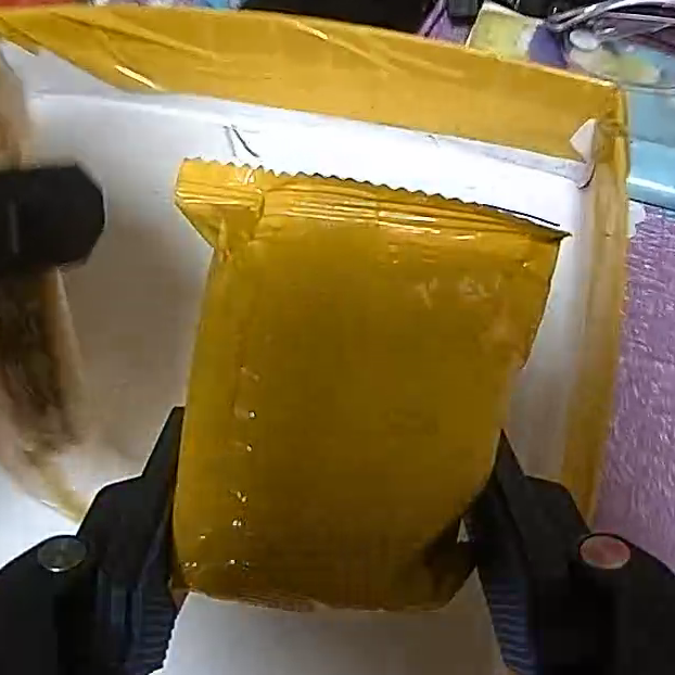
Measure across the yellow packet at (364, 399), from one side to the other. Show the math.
Real size ≈ 4.4 cm
Opposite edges: (190, 376), (503, 418)
Size in pixels = √((503 − 190)² + (418 − 376)²) = 316 px
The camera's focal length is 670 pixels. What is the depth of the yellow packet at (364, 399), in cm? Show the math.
Depth = focal length × real size ÷ size in pixels = 670 × 4.4 ÷ 316 = 9.3 cm
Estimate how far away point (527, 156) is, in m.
0.202
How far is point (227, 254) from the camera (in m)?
0.089
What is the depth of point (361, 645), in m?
0.138
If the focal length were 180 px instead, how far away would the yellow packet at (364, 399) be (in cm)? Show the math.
Depth = focal length × real size ÷ size in pixels = 180 × 4.4 ÷ 316 = 2.5 cm
